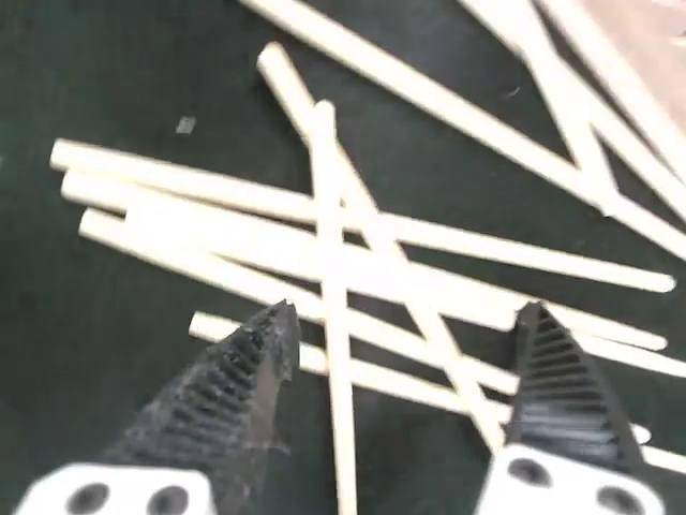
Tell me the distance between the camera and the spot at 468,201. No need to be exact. The photo places the spot at 468,201 at a depth of 158 millimeters.
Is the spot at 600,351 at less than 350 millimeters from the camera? yes
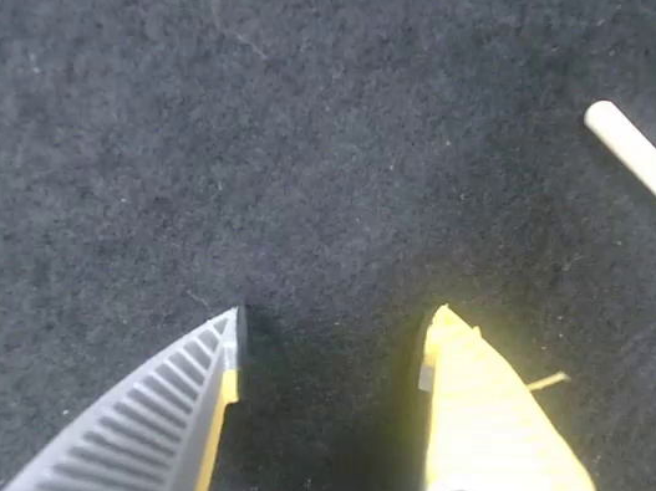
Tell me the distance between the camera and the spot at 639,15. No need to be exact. The photo places the spot at 639,15 at a depth of 124 millimeters.
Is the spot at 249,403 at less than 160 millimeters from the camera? yes
